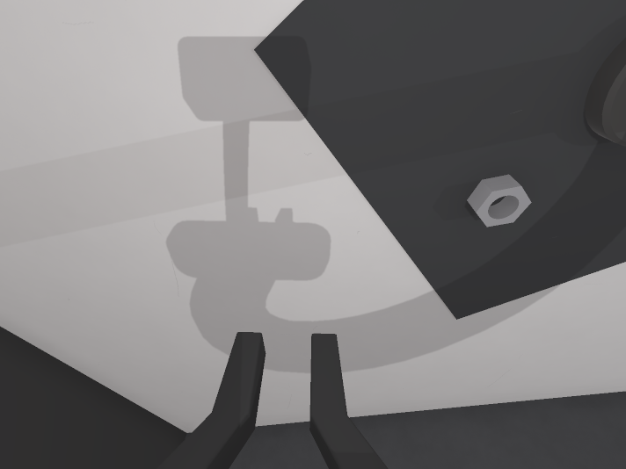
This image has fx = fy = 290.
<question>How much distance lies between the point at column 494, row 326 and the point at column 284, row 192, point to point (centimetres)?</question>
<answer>It comes to 34.9 centimetres.</answer>
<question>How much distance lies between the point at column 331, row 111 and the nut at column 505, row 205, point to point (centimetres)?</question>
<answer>It comes to 17.9 centimetres.</answer>
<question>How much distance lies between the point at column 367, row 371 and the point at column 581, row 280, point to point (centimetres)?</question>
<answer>It comes to 32.4 centimetres.</answer>
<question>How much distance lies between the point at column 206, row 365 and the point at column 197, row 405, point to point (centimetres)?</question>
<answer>It comes to 18.2 centimetres.</answer>
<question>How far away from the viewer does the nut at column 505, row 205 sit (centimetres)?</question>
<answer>I'd say 26.2 centimetres.</answer>
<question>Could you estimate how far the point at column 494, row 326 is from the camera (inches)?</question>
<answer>It's 15.7 inches away.</answer>
